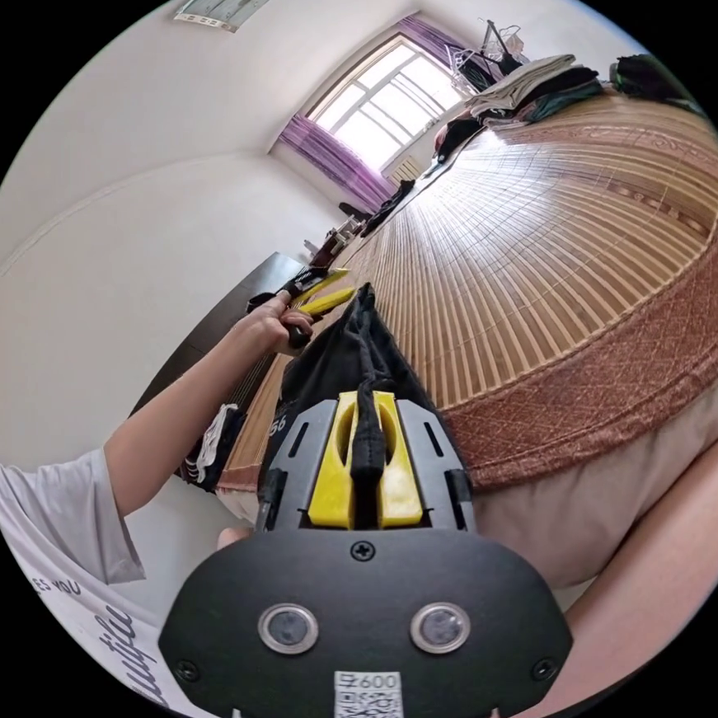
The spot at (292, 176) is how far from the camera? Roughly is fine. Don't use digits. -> eleven feet
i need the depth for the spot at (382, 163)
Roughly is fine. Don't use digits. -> ten feet
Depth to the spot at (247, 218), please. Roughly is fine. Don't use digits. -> seven feet
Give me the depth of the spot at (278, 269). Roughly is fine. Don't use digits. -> seven feet
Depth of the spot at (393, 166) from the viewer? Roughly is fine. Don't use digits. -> ten feet
